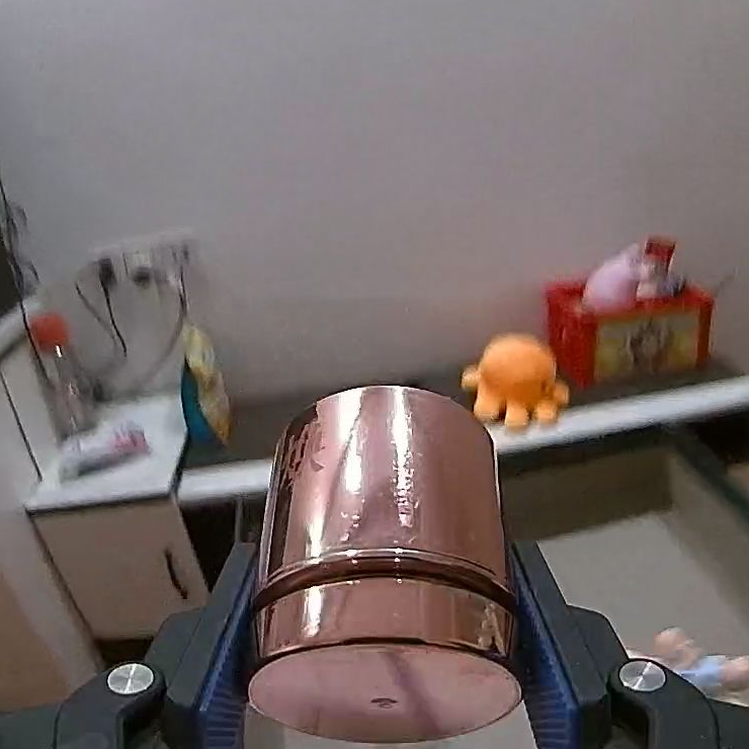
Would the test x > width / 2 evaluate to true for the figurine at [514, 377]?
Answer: Yes.
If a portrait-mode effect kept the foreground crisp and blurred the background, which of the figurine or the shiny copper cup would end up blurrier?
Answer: The figurine.
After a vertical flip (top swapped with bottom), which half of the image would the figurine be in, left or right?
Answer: Right.
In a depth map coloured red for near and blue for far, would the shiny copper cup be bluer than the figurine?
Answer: No.
